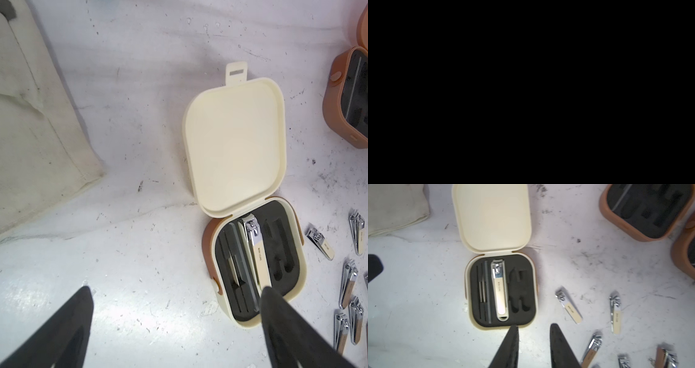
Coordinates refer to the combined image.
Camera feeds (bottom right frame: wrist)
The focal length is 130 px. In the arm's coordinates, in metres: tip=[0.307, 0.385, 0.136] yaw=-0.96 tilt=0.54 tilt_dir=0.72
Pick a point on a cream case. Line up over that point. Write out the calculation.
Cream case: pixel (491, 210)
Going straight down, the gripper lands at: (538, 298)
Error right in the picture ≈ -0.069 m
Error up in the picture ≈ 0.121 m
Picture right, in the arm's axes = (cos(yaw), sin(yaw)) = (cos(-0.96), sin(-0.96)) = (0.574, -0.819)
Picture up, in the arm's axes = (-sin(yaw), cos(yaw)) = (0.819, 0.574)
Move = error right * picture right + error up * picture up = -0.069 * (0.574, -0.819) + 0.121 * (0.819, 0.574) = (0.059, 0.126) m
Goal = tip + move = (0.307, 0.385) + (0.059, 0.126) = (0.366, 0.511) m
Distance to move = sqrt(0.059^2 + 0.126^2) = 0.139 m
Lined up to begin with (within 0.02 m)? 0.139 >= 0.02, so no
